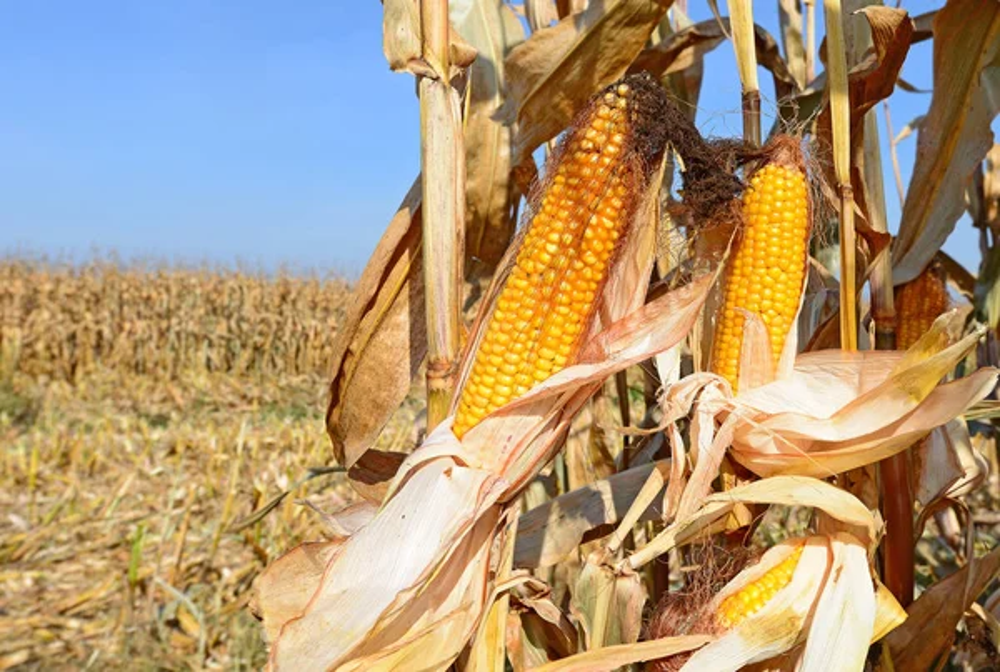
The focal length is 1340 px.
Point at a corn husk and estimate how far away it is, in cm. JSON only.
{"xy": [855, 407], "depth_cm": 67.6}
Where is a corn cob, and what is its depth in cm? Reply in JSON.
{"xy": [567, 249], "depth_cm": 62.0}
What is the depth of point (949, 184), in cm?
86.3
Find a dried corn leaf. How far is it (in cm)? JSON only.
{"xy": [380, 337], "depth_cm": 74.0}
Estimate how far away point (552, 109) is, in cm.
74.0
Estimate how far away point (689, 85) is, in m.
1.000
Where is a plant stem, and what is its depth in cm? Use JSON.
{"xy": [889, 342], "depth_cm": 80.5}
